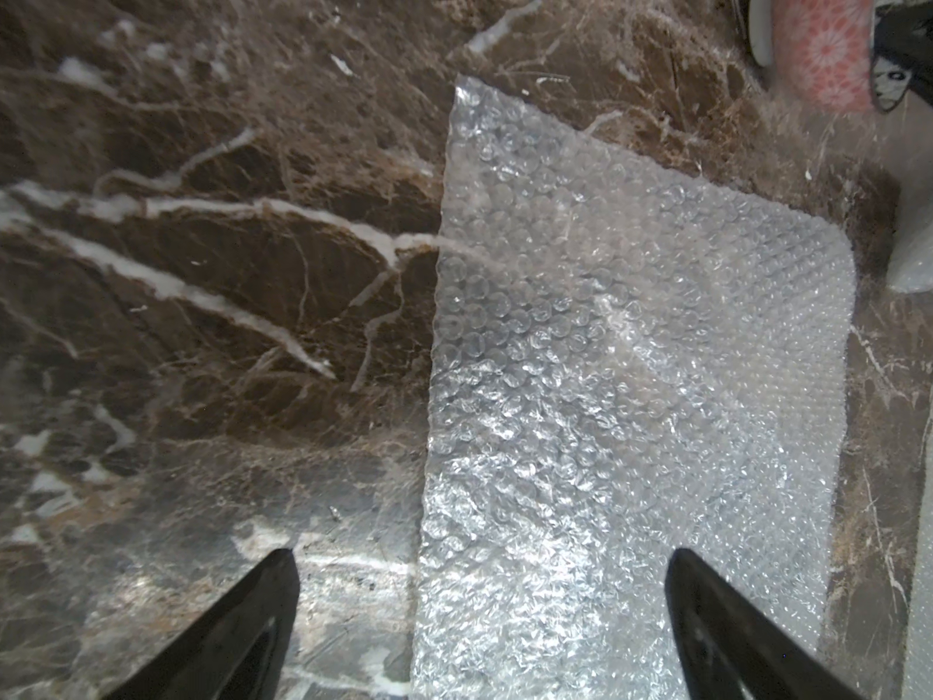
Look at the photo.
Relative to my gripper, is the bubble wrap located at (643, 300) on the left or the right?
right
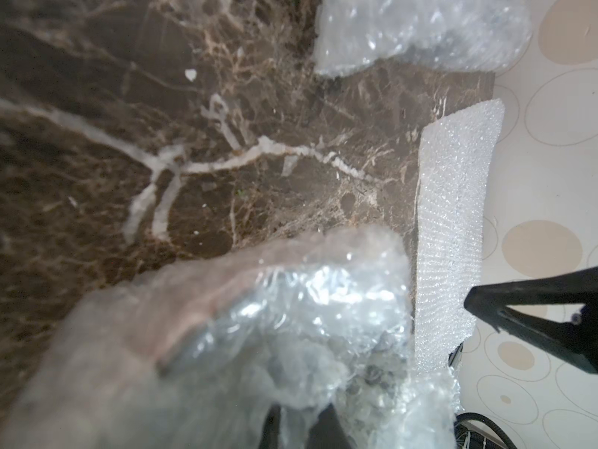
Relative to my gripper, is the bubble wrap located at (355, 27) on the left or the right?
right
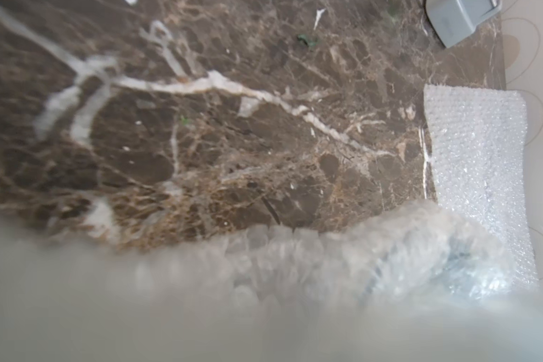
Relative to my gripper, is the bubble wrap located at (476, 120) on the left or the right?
right
